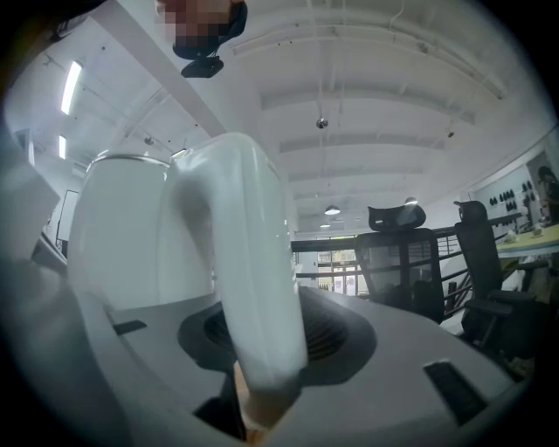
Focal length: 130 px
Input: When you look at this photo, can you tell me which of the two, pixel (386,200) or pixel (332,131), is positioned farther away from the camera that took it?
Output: Pixel (386,200) sits farther back.
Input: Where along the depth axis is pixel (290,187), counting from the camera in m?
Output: 5.07 metres.
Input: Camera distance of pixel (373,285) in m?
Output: Around 0.50 metres.
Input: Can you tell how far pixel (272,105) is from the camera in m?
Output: The camera is 2.00 metres from pixel (272,105).
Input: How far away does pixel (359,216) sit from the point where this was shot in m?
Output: It's roughly 6.62 metres from the lens.
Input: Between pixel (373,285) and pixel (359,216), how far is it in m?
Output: Straight line: 7.29 metres.
